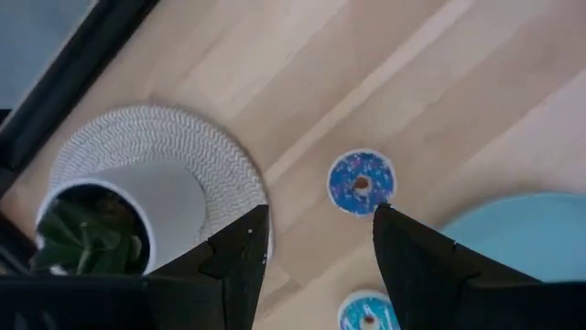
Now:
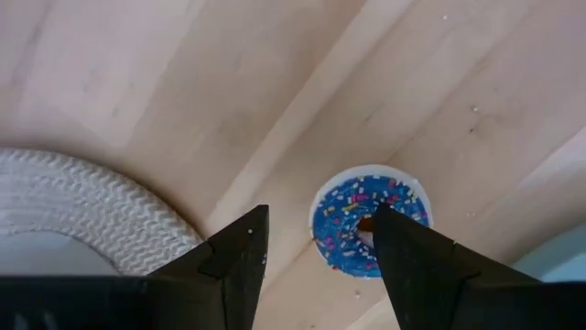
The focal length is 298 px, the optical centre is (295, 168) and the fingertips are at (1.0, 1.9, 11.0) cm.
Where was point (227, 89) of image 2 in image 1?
[298, 98]
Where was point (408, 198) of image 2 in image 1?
[384, 170]
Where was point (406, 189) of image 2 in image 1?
[383, 164]
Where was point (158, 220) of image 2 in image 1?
[241, 163]
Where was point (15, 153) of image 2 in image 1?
[174, 110]
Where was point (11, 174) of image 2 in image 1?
[167, 121]
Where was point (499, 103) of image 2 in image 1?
[440, 127]
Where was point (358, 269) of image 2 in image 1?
[352, 207]
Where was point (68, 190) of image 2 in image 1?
[194, 136]
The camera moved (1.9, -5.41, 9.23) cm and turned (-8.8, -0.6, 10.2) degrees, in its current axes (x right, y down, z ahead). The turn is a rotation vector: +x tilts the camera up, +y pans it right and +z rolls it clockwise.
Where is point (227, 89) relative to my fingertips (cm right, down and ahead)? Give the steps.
Same point in image 1: (298, 98)
Lens distortion: small
Corrected for the turn = (298, 98) rotated by (8.8, 0.6, -10.2) degrees = (284, 48)
Parallax in x = 284 - 227 = 57 px
Pixels from centre = 284 - 295 = -11 px
Depth = (focal length * move right - pixels from centre * move ahead) / parallax = (298 * 1.9 - (-11) * 9.23) / 57 = (566.2 - (-101.53)) / 57 = 667.73 / 57 = 11.7 cm
Right of the camera = (x - centre x) * depth / focal length = (227 - 295) * 11.7 / 298 = -2.7 cm
Down from the camera = (y - centre y) * depth / focal length = (89 - 168) * 11.7 / 298 = -3.1 cm
From the fingertips = (right, down, depth) - fingertips = (-2.7, -3.1, 11.7) - (1.0, 1.9, 11.0) = (-3.7, -5.0, 0.7) cm
Between the fingers? no
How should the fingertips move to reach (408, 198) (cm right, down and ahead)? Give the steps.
Same point in image 1: (384, 170)
Lens distortion: small
Corrected for the turn = (384, 170) rotated by (8.8, 0.6, -10.2) degrees = (384, 108)
Parallax in y = 108 - 198 = -90 px
Pixels from centre = 108 - 168 = -60 px
Depth = (focal length * move down - pixels from centre * move ahead) / parallax = (298 * (-5.41) - (-60) * 9.23) / (-90) = (-1612.18 - (-553.8)) / (-90) = -1058.38 / (-90) = 11.8 cm
Right of the camera = (x - centre x) * depth / focal length = (408 - 295) * 11.8 / 298 = 4.5 cm
Down from the camera = (y - centre y) * depth / focal length = (198 - 168) * 11.8 / 298 = 1.2 cm
From the fingertips = (right, down, depth) - fingertips = (4.5, 1.2, 11.8) - (1.0, 1.9, 11.0) = (3.5, -0.7, 0.8) cm
Between the fingers? maybe
